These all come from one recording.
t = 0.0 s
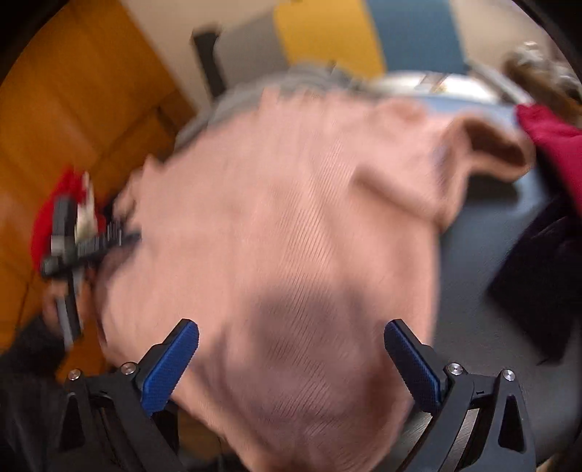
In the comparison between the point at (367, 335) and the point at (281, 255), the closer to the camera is the point at (367, 335).
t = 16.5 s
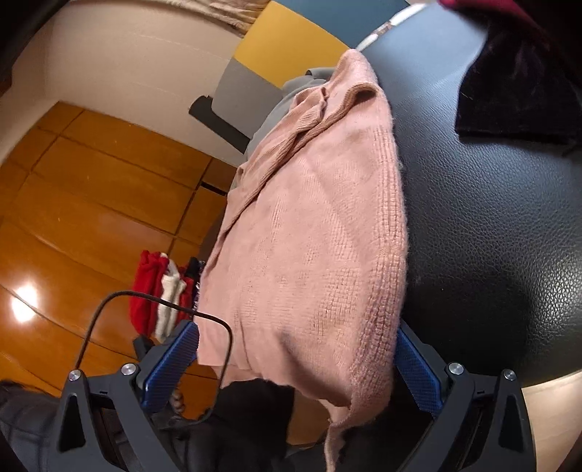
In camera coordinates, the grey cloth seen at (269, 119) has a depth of 87.8 cm.
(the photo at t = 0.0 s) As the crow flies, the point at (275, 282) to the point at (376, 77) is 92.6 cm.
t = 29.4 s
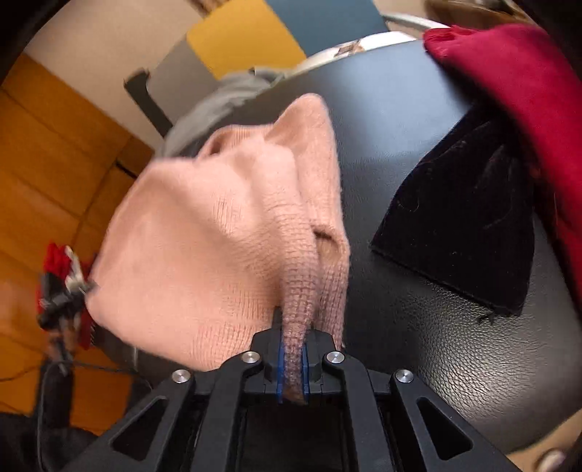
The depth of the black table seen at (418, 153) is 15.6 cm.
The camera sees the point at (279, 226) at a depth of 12.1 cm.
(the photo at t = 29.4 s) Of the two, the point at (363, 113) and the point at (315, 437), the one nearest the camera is the point at (315, 437).
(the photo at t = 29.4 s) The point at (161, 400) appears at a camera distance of 5.2 cm.
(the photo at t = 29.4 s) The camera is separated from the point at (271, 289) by 12.8 cm.
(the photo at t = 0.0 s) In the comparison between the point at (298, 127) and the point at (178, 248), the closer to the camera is the point at (178, 248).
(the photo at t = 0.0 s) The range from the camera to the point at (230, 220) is 23.2 cm.
